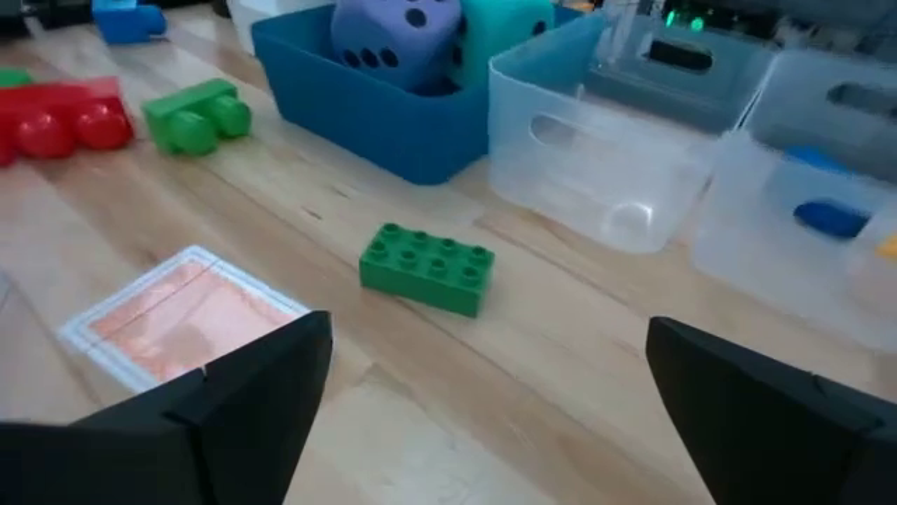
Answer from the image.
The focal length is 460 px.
Grasp planning: width of the green brick? Tell me briefly.

Looks like 3.6 cm.

How much distance separates the camera from the card? Tell me briefly.

20.0 cm from the camera.

how long is the thing, the green brick
Tell me briefly.

close to 6.4 cm

Tell me the distance from the camera to the green brick. Tell me briefly.

It's about 23.3 cm away.

